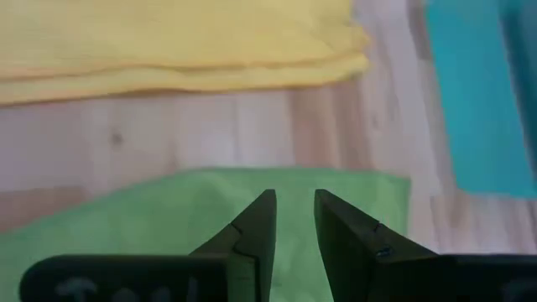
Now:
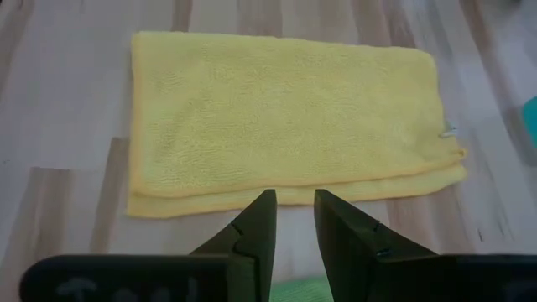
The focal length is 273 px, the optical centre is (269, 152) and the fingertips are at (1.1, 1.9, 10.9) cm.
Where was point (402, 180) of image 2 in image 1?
[303, 68]
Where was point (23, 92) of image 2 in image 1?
out of view
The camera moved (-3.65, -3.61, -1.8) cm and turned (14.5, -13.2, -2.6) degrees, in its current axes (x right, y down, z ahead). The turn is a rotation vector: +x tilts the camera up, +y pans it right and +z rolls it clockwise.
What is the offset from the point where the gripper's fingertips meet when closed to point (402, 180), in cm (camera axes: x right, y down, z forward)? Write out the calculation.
Match in image 1: (303, 68)
Lens distortion: small
With the camera's turn undone = (303, 68) rotated by (-14.5, 13.2, 2.6) degrees = (370, 140)
Parallax in y = 140 − 180 = -40 px
Pixels from centre = 140 − 152 = -12 px
Depth = (focal length × move down − pixels from centre × move ahead) / parallax = (273 × (-3.61) − (-12) × (-1.8)) / (-40) = (-985.53 − 21.6) / (-40) = -1007.13 / (-40) = 25.2 cm
Right of the camera = (x − centre x) × depth / focal length = (402 − 269) × 25.2 / 273 = 12.3 cm
Down from the camera = (y − centre y) × depth / focal length = (180 − 152) × 25.2 / 273 = 2.6 cm
Offset = (right, down, depth) − fingertips = (12.3, 2.6, 25.2) − (1.1, 1.9, 10.9) = (11.2, 0.7, 14.3) cm
Would closing now pinch that exact spot? no
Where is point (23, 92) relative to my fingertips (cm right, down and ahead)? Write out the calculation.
Match in image 1: out of view, so can't triangulate
Estimated depth ≈ 19.6 cm
Right of the camera ≈ -17.9 cm
Down from the camera ≈ -4.3 cm
Offset = (right, down, depth) − fingertips = (-17.9, -4.3, 19.6) − (1.1, 1.9, 10.9) = (-19.0, -6.2, 8.7) cm
Would closing now pinch that exact spot? no
